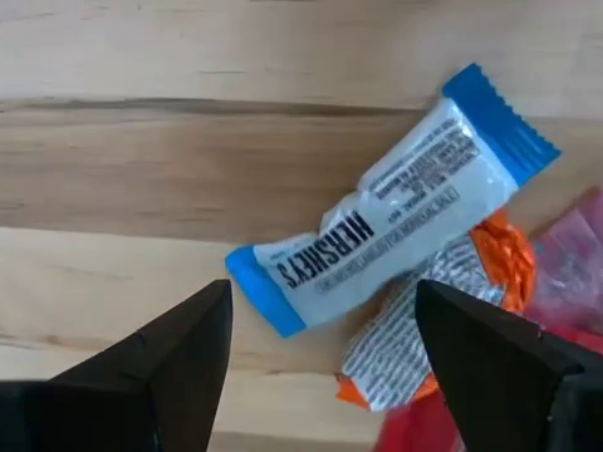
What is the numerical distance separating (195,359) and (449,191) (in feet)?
0.24

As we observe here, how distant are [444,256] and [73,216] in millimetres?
114

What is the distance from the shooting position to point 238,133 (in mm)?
115

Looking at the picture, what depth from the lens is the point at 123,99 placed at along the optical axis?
11.2 cm

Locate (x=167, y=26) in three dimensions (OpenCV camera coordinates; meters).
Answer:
(-0.035, -0.051, 0.104)

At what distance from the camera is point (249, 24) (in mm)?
103

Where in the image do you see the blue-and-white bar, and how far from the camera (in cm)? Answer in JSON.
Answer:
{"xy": [392, 201], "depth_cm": 10.4}

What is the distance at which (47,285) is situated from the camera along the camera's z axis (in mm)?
141

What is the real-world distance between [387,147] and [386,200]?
0.061ft

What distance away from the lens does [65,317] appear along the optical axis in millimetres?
147

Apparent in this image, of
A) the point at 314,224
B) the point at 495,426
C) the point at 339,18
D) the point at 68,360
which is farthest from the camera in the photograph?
the point at 68,360

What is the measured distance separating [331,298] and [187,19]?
0.275 ft

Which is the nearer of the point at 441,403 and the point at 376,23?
the point at 376,23

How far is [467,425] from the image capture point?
8.4 centimetres

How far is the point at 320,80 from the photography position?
0.354 ft

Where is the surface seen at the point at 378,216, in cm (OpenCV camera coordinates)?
(2.0, -0.2, 10.5)

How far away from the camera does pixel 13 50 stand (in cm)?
10.8

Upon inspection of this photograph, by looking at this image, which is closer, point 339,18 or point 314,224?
point 339,18
